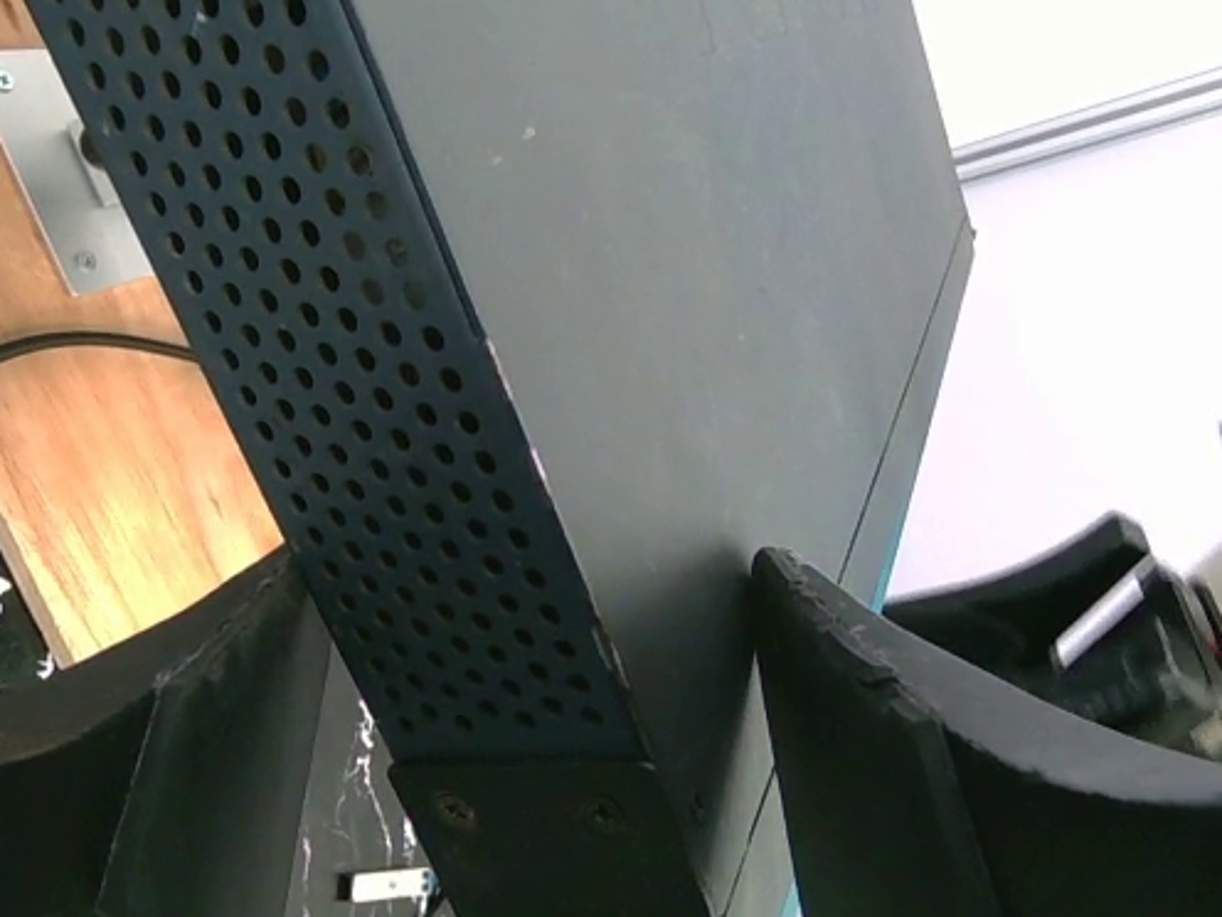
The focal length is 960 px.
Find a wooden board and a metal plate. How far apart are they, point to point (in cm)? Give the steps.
Wooden board: pixel (102, 464), depth ≈ 39.0 cm
Metal plate: pixel (75, 205), depth ≈ 39.6 cm
Offset across the image ≈ 10.8 cm
Depth offset = 39.6 − 39.0 = 0.6 cm
Straight-line distance = √(offset across the image² + depth offset²) = √(10.8² + 0.6²) = 10.8 cm
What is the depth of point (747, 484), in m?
0.156
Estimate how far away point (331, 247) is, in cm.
10.3
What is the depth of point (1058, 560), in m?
0.318
